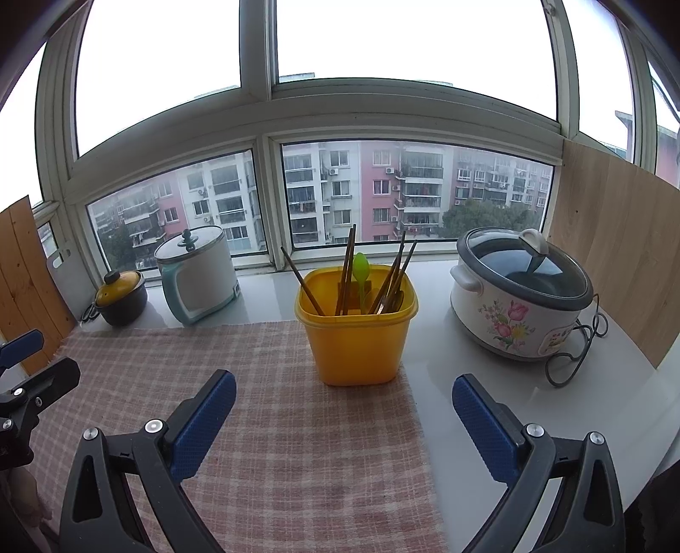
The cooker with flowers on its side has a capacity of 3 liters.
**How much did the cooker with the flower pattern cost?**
Can't tell from the photo.

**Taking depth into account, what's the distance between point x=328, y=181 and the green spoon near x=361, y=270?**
0.345 m.

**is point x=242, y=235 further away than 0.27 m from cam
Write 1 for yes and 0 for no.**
1

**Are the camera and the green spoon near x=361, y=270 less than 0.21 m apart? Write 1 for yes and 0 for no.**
0

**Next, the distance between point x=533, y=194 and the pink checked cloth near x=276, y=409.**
0.910 m.

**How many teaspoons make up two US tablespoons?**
Six teaspoons

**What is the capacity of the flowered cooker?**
The flowered cooker has a capacity of 3 liters.

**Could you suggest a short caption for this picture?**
Robot grippers at a windowside kitchen counter

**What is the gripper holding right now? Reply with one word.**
Nothing

